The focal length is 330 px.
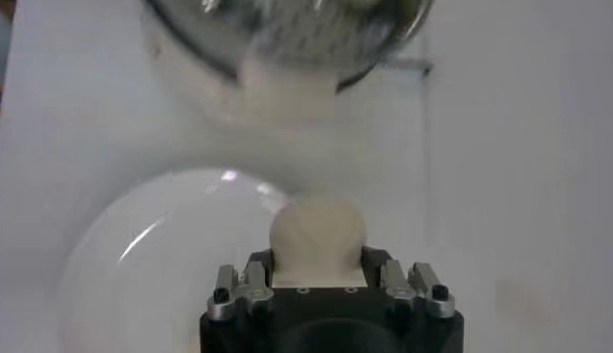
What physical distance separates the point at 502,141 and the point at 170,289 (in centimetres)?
61.9

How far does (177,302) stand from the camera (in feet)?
1.28

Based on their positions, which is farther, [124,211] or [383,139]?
[383,139]

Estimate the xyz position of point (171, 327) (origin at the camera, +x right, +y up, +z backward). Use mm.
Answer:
(-159, -177, -385)

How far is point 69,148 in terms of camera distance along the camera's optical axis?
1.230 ft

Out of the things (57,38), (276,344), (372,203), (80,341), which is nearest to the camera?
(276,344)

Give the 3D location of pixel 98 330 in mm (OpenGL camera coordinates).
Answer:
(-226, -166, -352)

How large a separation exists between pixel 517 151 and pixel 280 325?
2.183 ft

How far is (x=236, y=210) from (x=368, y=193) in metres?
0.21

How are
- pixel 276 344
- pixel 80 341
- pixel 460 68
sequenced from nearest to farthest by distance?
1. pixel 276 344
2. pixel 80 341
3. pixel 460 68

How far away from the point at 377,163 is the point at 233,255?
10.45 inches

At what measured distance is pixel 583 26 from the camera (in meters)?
0.78

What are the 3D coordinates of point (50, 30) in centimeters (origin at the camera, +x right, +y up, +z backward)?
(-29.9, 17.0, -38.4)

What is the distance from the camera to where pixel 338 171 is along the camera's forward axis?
0.51 metres

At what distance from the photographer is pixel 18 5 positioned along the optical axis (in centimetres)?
37.6

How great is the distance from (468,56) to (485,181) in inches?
9.10

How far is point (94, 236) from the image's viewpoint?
1.159ft

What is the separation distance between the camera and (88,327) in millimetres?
347

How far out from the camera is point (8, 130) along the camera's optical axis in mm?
355

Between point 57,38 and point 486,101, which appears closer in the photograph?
point 57,38

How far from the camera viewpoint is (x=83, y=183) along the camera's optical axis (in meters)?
0.38

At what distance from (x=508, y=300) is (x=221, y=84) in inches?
23.61

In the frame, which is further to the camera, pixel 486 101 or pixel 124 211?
pixel 486 101
